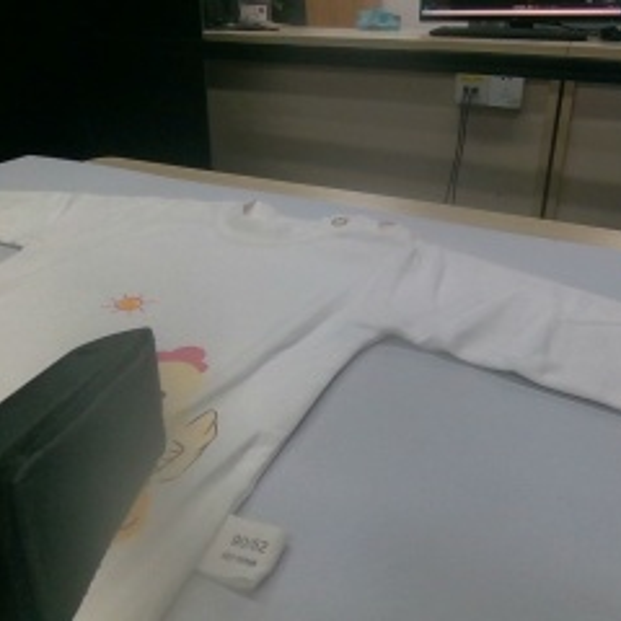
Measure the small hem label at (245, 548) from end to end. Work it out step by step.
Physical size ≈ 2.2 cm
Edge pixels: (227, 586), (258, 524)
Apparent size = sqrt((258 - 227)^2 + (586 - 524)^2) = 69 px
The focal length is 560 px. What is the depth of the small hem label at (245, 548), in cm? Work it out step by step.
Depth = focal length * physical size / apparent size = 560 * 2.2 / 69 = 17.9 cm
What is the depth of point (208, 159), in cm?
145.8
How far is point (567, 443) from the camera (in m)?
0.231
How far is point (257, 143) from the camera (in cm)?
173.8
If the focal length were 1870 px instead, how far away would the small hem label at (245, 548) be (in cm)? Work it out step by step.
Depth = focal length * physical size / apparent size = 1870 * 2.2 / 69 = 59.6 cm
